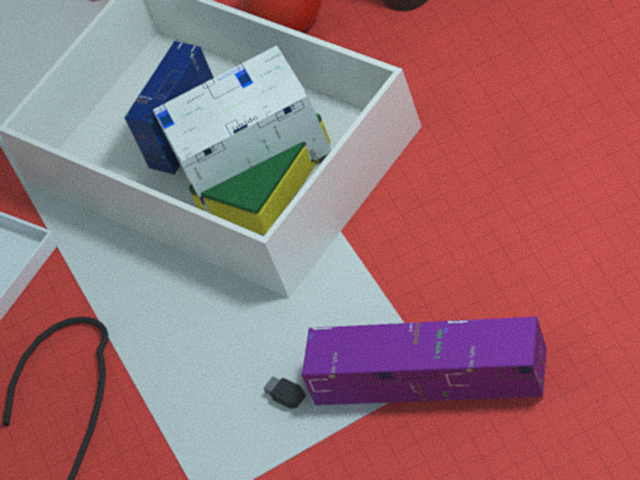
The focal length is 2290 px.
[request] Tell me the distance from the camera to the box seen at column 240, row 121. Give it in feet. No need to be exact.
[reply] About 6 ft.
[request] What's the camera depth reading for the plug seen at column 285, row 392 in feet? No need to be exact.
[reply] About 6 ft.
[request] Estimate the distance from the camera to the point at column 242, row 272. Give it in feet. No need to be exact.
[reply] About 6 ft.
